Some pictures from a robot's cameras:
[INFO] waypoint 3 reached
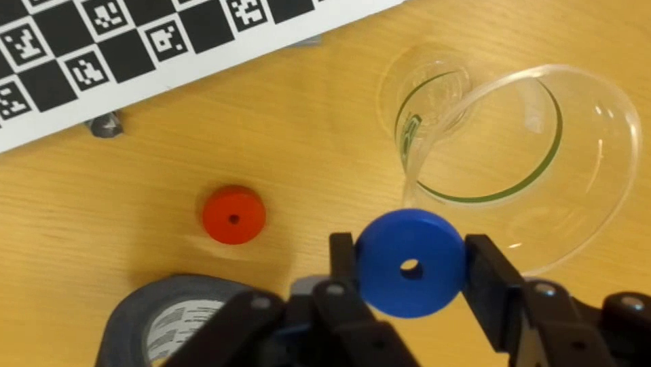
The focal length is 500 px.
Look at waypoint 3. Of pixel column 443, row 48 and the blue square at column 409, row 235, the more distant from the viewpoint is pixel column 443, row 48.
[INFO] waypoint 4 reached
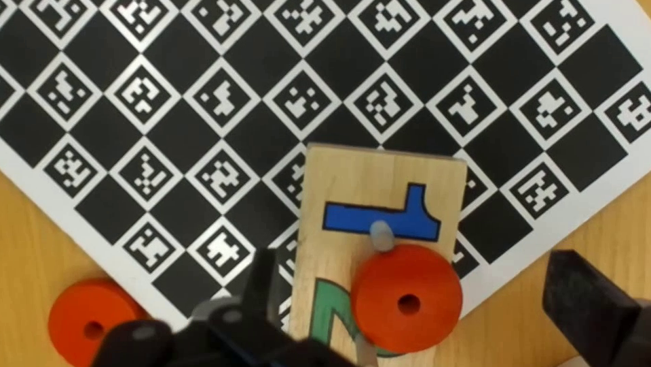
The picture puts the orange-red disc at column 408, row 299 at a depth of 16.6 centimeters.
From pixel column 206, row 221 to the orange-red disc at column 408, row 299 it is 7.8 centimeters.
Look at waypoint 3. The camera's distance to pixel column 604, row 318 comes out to 11.9 centimeters.
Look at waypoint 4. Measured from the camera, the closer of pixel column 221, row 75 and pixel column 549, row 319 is pixel column 221, row 75.
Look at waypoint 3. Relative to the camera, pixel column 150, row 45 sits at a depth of 23.3 centimeters.
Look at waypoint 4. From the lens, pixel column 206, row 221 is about 18.3 centimeters away.
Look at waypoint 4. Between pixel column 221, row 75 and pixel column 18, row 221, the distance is 10.0 centimeters.
